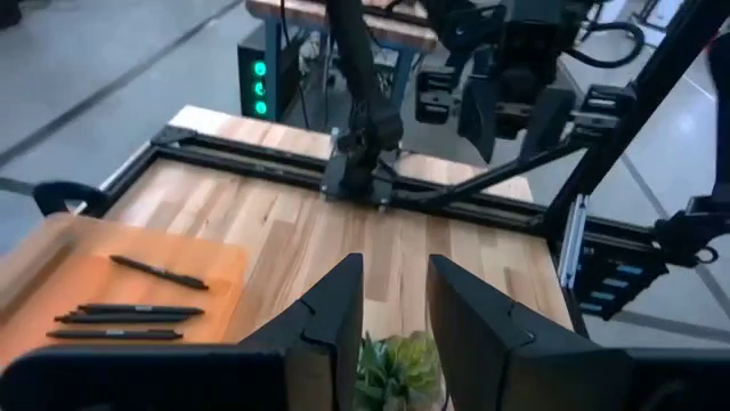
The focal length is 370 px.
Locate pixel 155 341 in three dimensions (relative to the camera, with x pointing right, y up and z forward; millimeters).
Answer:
(-250, -157, 433)

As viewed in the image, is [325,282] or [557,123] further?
[557,123]

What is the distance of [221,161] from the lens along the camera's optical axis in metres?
0.674

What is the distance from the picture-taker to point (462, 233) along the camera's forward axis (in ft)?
2.160

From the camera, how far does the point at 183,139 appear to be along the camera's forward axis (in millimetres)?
694

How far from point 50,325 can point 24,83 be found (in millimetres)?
2796

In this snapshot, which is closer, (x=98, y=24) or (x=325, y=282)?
(x=325, y=282)

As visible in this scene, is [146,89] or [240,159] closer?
[240,159]

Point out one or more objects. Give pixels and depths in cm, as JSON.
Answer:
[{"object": "succulent", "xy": [394, 365], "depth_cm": 35.7}, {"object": "pens", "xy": [127, 308], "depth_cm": 44.9}, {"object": "orange tray", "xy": [207, 257], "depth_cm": 53.2}]

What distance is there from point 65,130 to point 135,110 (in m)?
0.392

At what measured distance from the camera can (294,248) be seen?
0.574 metres

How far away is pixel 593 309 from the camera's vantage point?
76.5cm

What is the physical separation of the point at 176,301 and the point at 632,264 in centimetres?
76.9

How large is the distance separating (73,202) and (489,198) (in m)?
0.690

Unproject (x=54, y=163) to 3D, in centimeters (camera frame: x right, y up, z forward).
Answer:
(-162.2, 23.2, 189.1)

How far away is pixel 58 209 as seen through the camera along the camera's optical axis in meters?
0.520

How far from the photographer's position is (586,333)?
21.46 inches

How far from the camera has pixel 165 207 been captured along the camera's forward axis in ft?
1.928
